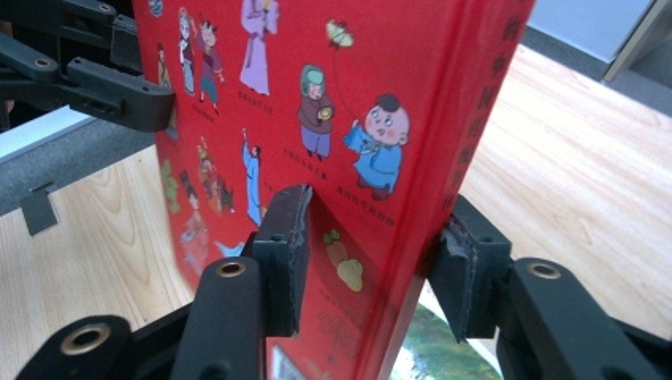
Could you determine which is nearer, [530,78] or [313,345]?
[313,345]

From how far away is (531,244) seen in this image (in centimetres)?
26.1

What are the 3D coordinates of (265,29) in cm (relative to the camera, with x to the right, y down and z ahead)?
(-1.8, -4.1, 8.7)

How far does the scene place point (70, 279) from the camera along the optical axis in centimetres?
25.8

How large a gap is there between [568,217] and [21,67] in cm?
34.4

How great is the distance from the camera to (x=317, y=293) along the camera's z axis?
104 millimetres

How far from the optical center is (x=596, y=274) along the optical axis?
0.24 metres

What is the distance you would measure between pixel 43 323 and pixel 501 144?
393 millimetres

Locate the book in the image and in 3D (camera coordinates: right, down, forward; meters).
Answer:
(341, 117), at (0.002, -0.016, 0.076)

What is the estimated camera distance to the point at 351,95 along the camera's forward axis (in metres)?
0.07

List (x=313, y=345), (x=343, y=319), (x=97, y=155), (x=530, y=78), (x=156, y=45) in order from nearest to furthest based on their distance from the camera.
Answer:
(x=343, y=319), (x=313, y=345), (x=156, y=45), (x=530, y=78), (x=97, y=155)

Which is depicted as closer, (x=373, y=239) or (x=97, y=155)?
(x=373, y=239)

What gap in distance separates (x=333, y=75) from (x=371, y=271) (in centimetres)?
4.6

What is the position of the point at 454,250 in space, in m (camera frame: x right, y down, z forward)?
(0.025, 0.013, 0.073)

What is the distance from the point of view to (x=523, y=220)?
0.895 feet

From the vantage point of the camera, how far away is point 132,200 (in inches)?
11.84

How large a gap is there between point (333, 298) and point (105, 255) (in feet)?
0.82

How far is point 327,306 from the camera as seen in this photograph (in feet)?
0.33
